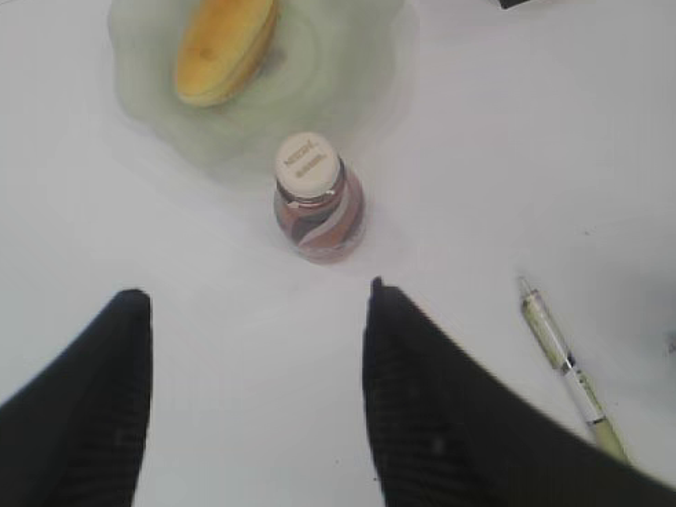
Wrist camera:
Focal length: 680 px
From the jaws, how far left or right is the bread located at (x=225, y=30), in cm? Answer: left: 1.9 centimeters
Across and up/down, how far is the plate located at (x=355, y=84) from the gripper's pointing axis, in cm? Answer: right: 7.6 centimeters, down: 5.4 centimeters
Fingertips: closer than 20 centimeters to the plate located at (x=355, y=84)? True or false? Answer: false
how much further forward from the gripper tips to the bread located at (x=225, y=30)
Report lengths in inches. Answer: 15.0 inches
